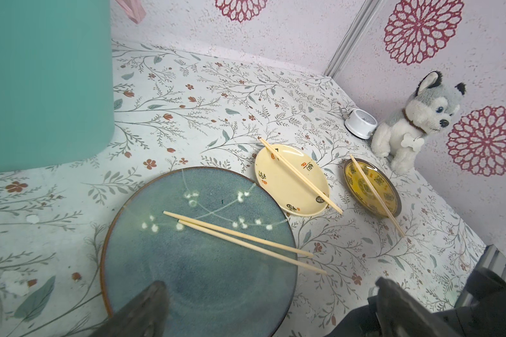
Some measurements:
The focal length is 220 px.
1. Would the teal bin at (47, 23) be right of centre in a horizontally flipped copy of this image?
yes
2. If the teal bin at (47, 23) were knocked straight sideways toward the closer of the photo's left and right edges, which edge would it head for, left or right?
left
